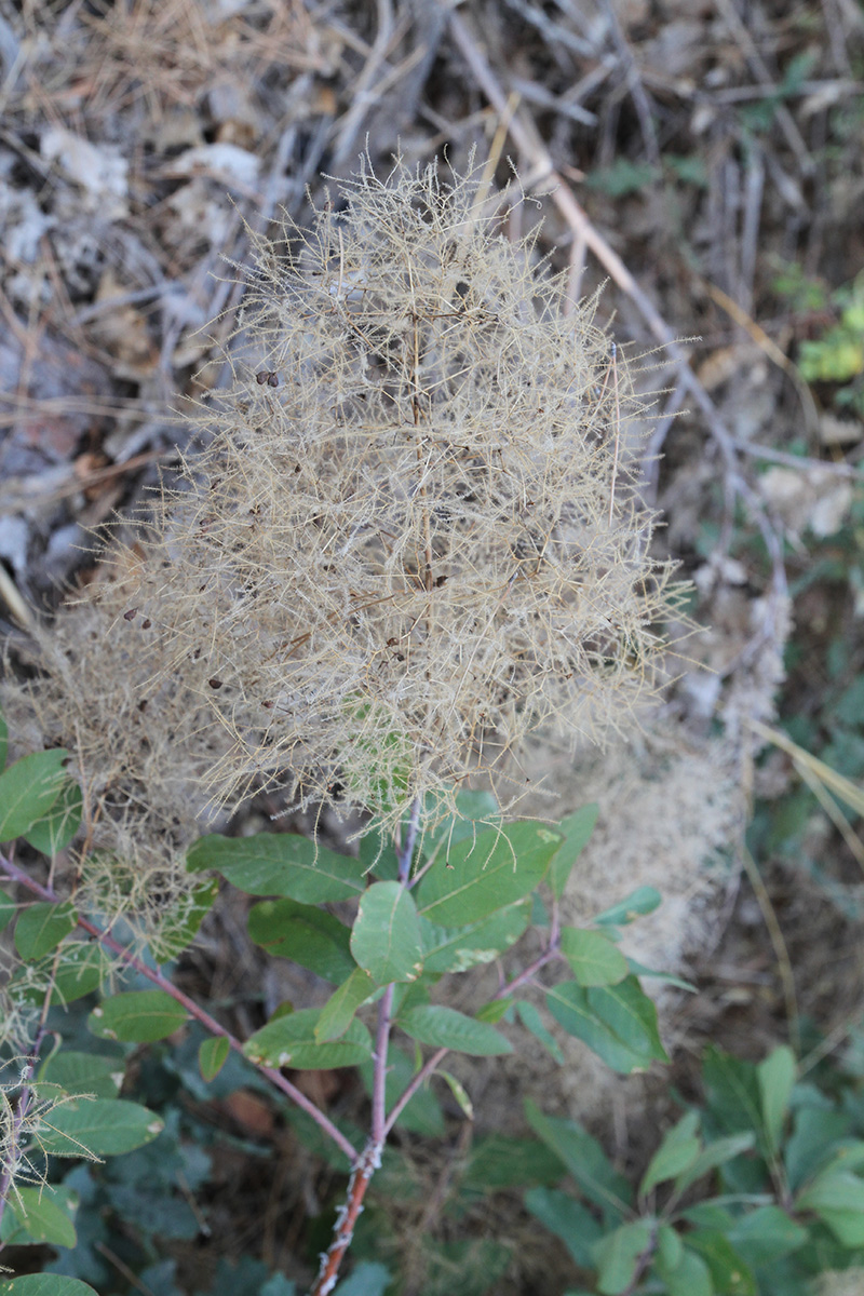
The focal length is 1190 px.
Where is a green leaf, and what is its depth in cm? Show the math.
Location: (279, 866)
Endpoints: (189, 850), (364, 881)
Span in the image = sqrt((364 - 189)^2 + (881 - 850)^2) = 178 px
Physical span: about 5.0 cm
Distance = focal length * physical span / span in the image = 1190 * 5.0 / 178 = 33.4 cm
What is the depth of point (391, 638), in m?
0.308
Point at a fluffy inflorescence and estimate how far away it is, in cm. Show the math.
Location: (413, 514)
Endpoints: (396, 821), (433, 167)
Span in the image = sqrt((433 - 396)^2 + (821 - 167)^2) = 655 px
Physical span: about 17.2 cm
Distance = focal length * physical span / span in the image = 1190 * 17.2 / 655 = 31.2 cm
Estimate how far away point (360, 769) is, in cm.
30.3
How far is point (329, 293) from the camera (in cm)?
30.8
